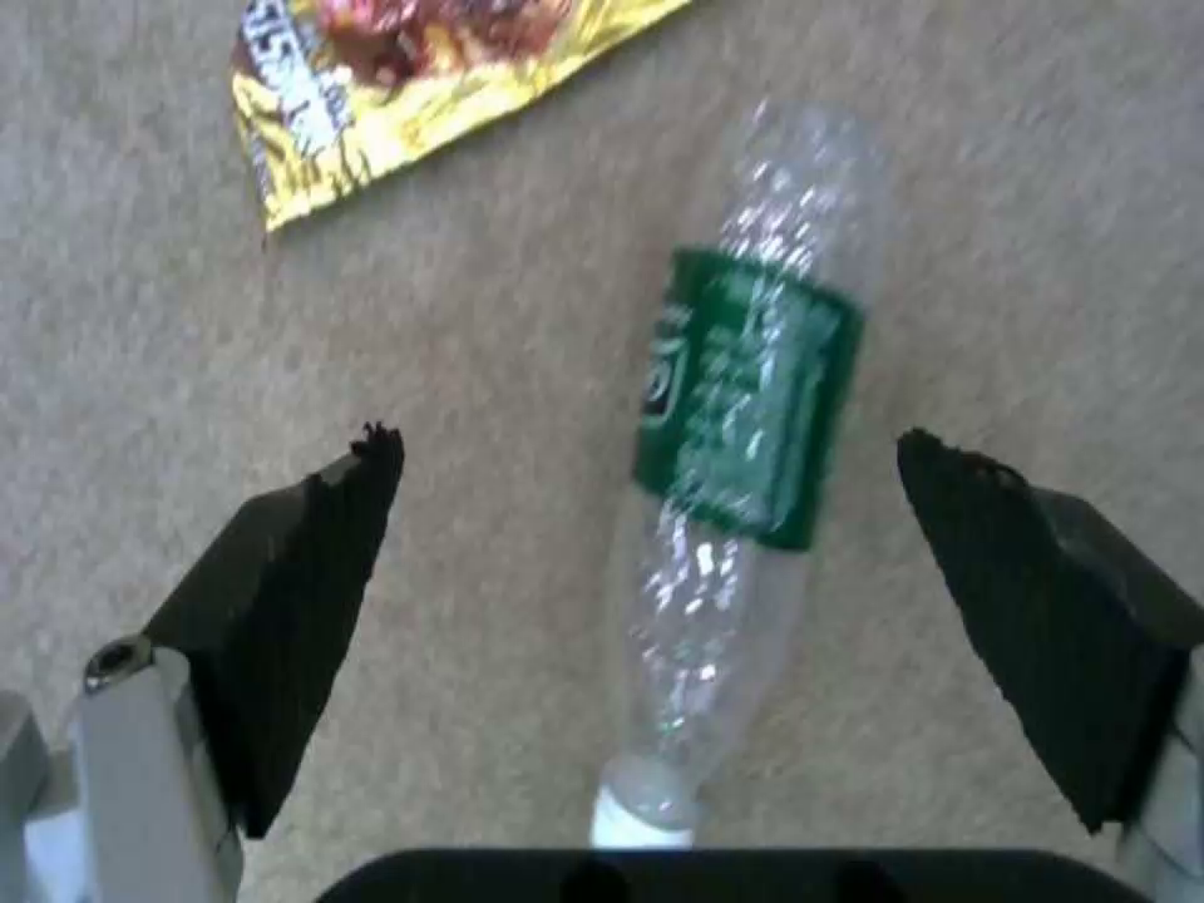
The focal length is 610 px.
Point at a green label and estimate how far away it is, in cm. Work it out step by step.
Pixel: (754, 346)
Endpoints: (648, 376), (837, 422)
Apparent size = √((837 - 648)² + (422 - 376)²) = 195 px
Actual size ≈ 5.4 cm
Distance from the camera = focal length · actual size / apparent size = 610 · 5.4 / 195 = 16.9 cm
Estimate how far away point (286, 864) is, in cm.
24.4
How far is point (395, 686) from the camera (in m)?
0.24
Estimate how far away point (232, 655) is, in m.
0.07
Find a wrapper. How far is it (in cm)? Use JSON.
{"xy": [353, 89], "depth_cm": 22.6}
